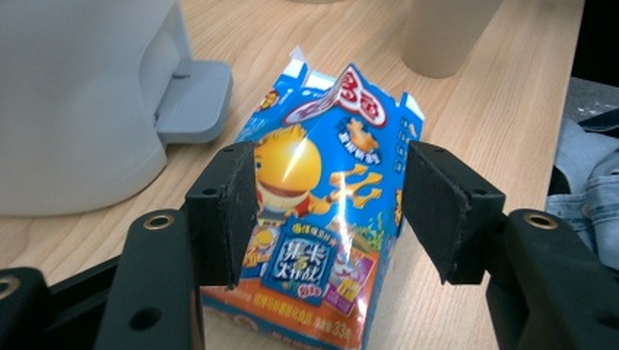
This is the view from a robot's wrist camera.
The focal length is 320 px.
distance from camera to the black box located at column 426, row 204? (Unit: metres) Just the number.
No black box visible.

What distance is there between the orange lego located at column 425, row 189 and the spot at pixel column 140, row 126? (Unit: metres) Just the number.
No orange lego visible.

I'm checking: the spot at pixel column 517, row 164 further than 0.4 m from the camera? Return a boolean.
False

